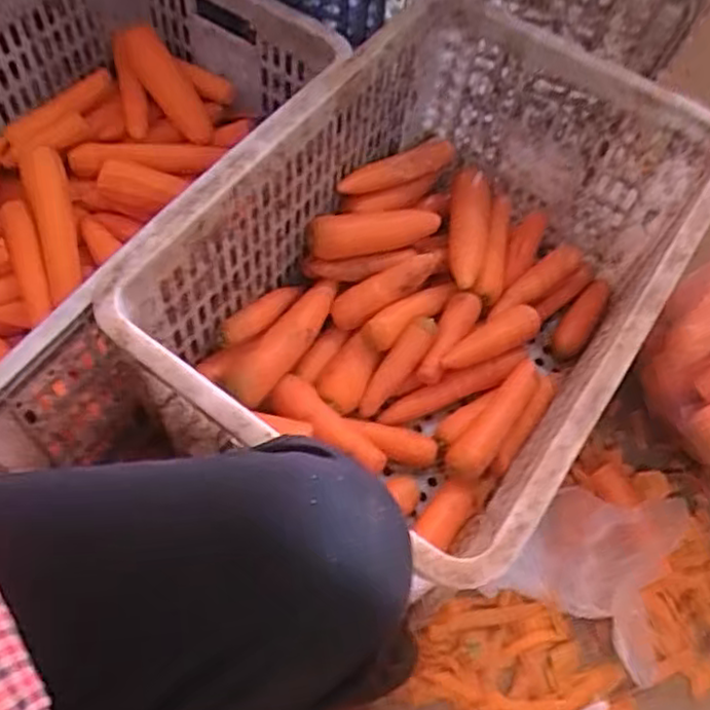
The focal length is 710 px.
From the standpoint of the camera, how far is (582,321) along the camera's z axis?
823 mm

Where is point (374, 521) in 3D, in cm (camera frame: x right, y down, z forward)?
(0.9, 7.4, 32.0)

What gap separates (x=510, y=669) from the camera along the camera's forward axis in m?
0.686

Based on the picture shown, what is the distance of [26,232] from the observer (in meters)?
0.727

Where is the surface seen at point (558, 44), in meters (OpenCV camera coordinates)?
(0.205, -0.313, 0.714)

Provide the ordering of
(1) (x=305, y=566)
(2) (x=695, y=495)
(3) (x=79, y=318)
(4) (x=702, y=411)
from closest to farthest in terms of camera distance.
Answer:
(1) (x=305, y=566) < (3) (x=79, y=318) < (4) (x=702, y=411) < (2) (x=695, y=495)

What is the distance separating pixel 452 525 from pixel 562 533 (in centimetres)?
10.7

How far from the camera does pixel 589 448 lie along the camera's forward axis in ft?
2.533

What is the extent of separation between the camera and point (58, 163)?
0.764 m

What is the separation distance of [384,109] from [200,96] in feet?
0.689

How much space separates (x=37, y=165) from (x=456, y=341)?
48.8 cm

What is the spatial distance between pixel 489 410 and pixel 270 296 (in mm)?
255

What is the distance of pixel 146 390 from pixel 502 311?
0.379 m

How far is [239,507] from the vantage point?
1.040 ft

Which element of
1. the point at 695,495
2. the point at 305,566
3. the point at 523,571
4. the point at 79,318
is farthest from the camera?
the point at 695,495

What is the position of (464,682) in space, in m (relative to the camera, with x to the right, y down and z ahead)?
(0.102, 0.304, 0.669)

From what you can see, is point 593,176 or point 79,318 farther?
point 593,176

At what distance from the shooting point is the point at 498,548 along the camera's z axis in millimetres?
463

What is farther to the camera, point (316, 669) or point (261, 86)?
point (261, 86)

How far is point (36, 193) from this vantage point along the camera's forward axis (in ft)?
2.513

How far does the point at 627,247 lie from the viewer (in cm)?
81.0

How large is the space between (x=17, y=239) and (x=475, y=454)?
51.0 cm
